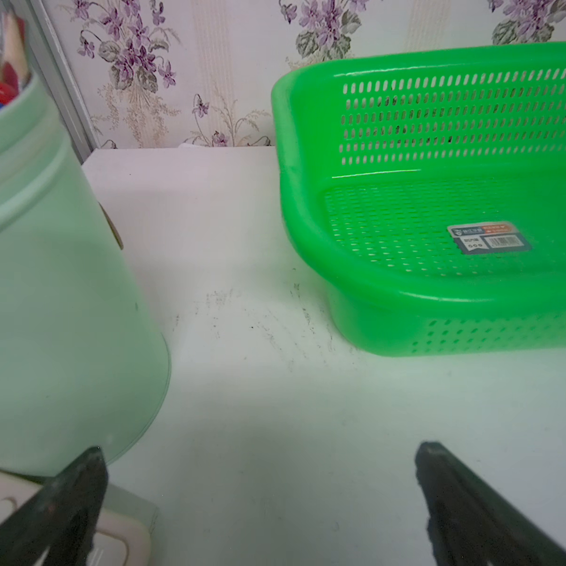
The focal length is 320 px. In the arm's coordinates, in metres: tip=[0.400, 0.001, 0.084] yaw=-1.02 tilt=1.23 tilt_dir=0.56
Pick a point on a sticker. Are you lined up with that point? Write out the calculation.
Sticker: at (489, 239)
Going straight down, the gripper lands at: (270, 513)
Offset right in the image ≈ 0.186 m
Offset up in the image ≈ 0.176 m
Image right, in the arm's axes = (cos(yaw), sin(yaw)) = (cos(-1.02), sin(-1.02)) = (0.523, -0.852)
Image up, in the arm's axes = (-sin(yaw), cos(yaw)) = (0.852, 0.523)
Move = offset right * image right + offset up * image up = 0.186 * (0.523, -0.852) + 0.176 * (0.852, 0.523) = (0.247, -0.066) m
New position = tip + move = (0.400, 0.001) + (0.247, -0.066) = (0.647, -0.065) m
Distance to move = sqrt(0.247^2 + (-0.066)^2) = 0.256 m
Lined up (within 0.02 m)? 0.256 >= 0.02, so no
